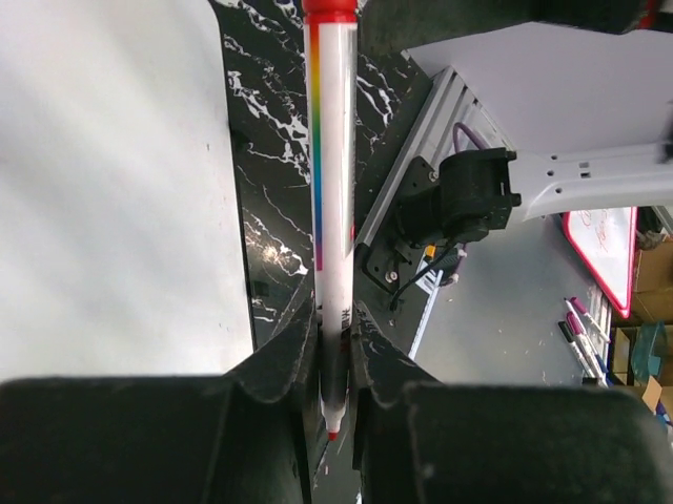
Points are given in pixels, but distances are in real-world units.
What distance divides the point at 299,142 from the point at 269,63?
3.66 inches

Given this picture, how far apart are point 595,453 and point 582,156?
0.426 m

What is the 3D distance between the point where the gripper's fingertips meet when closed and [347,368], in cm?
3.0

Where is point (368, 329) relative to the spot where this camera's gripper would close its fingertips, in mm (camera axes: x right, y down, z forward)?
(11, 2, -31)

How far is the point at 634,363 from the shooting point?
2.343m

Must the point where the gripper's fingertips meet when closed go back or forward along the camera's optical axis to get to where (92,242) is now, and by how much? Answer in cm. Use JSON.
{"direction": "forward", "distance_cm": 8.5}

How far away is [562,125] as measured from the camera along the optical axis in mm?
684

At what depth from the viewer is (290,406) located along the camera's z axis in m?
0.069

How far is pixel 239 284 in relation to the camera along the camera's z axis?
346mm

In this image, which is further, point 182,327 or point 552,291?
point 552,291

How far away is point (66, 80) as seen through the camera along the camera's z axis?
22.1cm

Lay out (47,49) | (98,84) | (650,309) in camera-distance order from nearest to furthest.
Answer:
(47,49) → (98,84) → (650,309)

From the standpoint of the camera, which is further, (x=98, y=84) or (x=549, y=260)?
(x=549, y=260)

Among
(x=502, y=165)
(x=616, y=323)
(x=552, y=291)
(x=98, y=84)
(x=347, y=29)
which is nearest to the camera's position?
(x=347, y=29)

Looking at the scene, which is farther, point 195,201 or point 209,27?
point 209,27

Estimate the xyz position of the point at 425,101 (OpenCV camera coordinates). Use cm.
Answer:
(13.4, -23.8, 62.7)

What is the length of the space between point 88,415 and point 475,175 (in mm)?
412

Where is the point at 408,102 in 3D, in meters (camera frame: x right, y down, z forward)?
(0.103, -0.224, 0.595)

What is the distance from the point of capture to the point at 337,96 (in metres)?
0.082

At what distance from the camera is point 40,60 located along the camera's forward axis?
20.8 cm

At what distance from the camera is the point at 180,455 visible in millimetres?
32

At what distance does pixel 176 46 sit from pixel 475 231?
0.311 m

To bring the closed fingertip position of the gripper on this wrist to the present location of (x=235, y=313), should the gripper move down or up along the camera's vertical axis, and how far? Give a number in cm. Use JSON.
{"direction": "down", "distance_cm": 2.8}

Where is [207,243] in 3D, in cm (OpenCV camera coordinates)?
(-10.2, -1.0, 32.2)

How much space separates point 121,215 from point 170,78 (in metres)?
0.117

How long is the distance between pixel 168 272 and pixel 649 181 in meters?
0.417

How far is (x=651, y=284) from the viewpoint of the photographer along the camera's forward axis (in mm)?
2361
